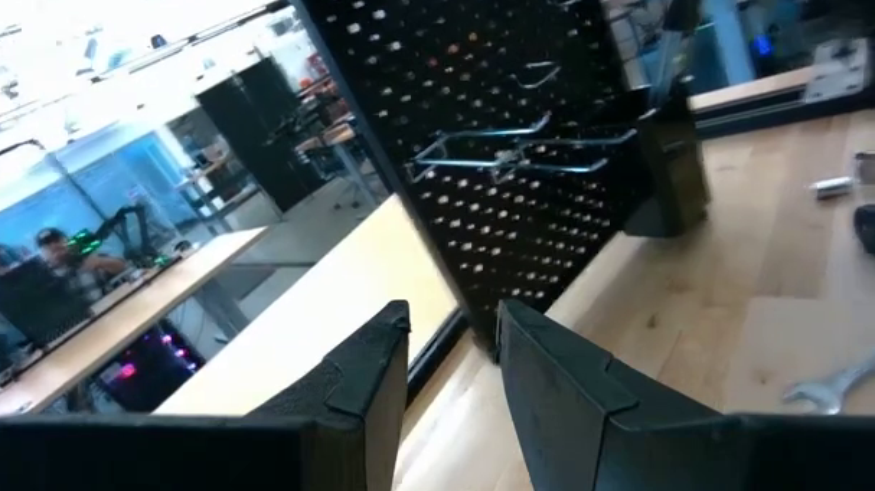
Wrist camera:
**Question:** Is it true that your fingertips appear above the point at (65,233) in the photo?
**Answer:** no

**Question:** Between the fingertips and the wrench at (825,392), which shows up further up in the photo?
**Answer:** the fingertips

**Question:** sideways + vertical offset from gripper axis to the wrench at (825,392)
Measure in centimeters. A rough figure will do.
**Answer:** right by 25; down by 14

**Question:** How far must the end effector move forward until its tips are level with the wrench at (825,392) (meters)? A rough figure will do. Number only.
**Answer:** 0.15

